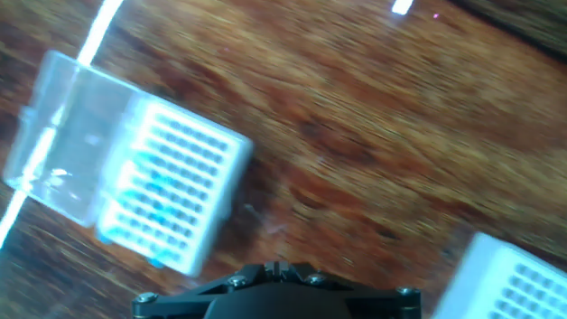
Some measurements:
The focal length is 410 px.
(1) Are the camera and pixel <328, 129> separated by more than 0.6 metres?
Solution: No.
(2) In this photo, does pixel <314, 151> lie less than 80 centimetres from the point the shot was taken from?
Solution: Yes.
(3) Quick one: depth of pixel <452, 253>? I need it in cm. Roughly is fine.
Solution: 37 centimetres.
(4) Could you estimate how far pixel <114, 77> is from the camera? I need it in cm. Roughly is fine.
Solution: It's roughly 38 centimetres from the lens.
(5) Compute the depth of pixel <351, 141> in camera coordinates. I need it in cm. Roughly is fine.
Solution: Roughly 37 centimetres.
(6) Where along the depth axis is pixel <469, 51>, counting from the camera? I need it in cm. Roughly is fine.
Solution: 37 centimetres or so.
